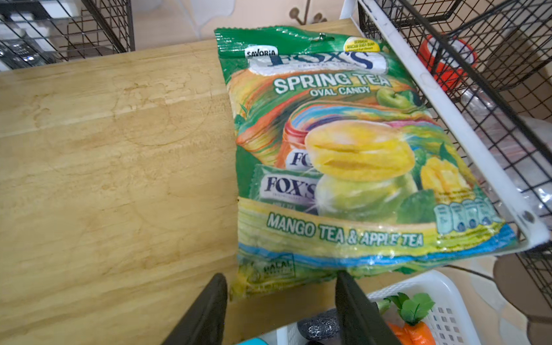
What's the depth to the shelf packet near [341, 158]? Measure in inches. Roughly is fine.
Approximately 4 inches
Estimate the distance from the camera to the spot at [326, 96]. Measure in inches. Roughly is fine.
Approximately 5 inches
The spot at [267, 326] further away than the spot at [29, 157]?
No
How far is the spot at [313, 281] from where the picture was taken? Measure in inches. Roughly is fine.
Approximately 4 inches
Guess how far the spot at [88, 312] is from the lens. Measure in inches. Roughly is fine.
Approximately 4 inches
